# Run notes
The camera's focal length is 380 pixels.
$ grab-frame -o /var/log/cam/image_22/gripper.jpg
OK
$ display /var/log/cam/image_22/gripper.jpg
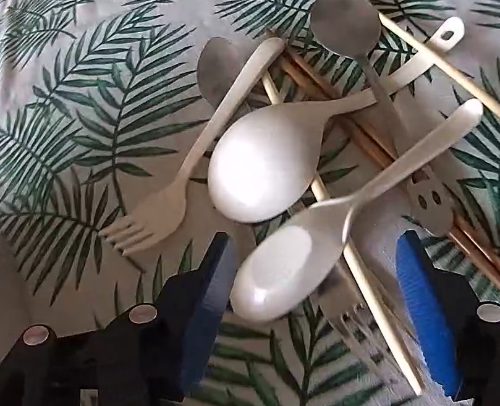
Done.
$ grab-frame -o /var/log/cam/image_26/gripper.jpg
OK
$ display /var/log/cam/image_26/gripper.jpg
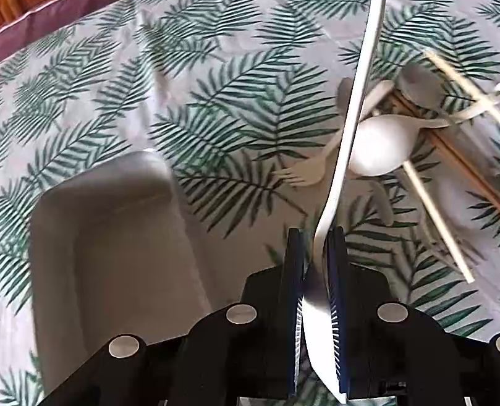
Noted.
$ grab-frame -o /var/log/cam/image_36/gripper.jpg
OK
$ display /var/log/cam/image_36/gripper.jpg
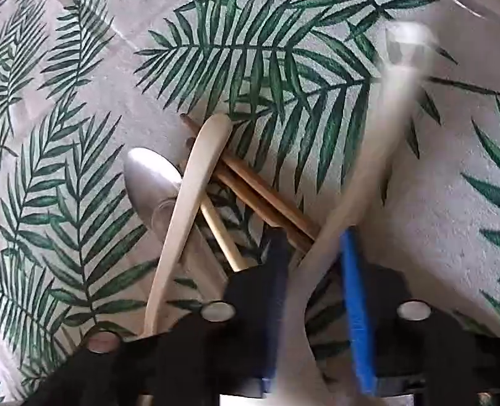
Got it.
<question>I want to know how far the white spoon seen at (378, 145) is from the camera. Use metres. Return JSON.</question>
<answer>{"answer_m": 0.135}</answer>
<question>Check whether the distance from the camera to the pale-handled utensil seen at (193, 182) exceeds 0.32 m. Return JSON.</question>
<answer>{"answer": false}</answer>
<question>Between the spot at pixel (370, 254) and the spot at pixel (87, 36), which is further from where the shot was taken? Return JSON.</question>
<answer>{"answer": "spot at pixel (87, 36)"}</answer>
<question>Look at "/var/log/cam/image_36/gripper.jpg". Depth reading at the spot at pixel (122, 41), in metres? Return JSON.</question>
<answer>{"answer_m": 0.213}</answer>
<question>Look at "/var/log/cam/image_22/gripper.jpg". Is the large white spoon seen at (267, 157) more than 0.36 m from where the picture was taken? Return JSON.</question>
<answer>{"answer": false}</answer>
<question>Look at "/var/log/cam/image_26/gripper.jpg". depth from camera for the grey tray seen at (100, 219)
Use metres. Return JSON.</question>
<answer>{"answer_m": 0.300}</answer>
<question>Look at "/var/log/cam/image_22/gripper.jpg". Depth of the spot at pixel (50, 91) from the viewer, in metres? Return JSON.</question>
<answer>{"answer_m": 0.249}</answer>
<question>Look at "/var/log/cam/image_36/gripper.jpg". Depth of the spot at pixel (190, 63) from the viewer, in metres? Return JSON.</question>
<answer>{"answer_m": 0.183}</answer>
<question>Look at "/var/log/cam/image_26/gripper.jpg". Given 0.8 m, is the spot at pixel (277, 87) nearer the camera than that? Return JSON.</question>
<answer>{"answer": true}</answer>
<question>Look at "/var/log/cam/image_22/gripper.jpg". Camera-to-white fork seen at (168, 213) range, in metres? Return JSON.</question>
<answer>{"answer_m": 0.186}</answer>
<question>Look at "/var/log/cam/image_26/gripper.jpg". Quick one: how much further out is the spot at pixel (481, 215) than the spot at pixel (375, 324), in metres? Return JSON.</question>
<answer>{"answer_m": 0.162}</answer>
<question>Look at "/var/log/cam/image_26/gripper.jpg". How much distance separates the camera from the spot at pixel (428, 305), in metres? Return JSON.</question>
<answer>{"answer_m": 0.219}</answer>
